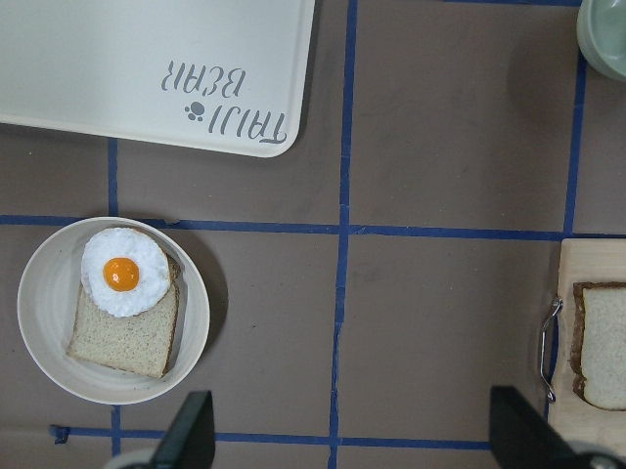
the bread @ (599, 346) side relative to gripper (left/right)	Right.
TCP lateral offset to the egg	8 in to the left.
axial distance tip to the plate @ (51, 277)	13 in.
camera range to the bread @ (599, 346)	18 in.
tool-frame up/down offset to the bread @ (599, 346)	4 in down.
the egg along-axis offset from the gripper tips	12 in.
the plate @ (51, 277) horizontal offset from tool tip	11 in to the left.
